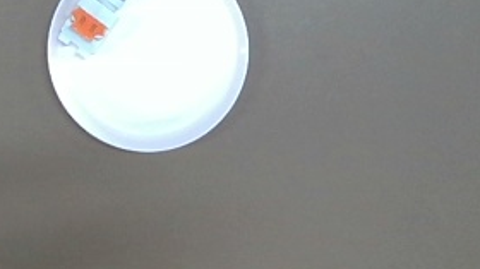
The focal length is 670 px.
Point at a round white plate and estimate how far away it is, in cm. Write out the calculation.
Location: (165, 76)
Edges: (48, 51), (247, 51)
Size in the image = 247 - 48 = 199 px
Actual size ~ 18.4 cm
Distance = focal length * actual size / size in the image = 670 * 18.4 / 199 = 61.9 cm
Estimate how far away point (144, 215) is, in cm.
64.6
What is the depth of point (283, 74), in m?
0.627
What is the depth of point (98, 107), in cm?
62.8
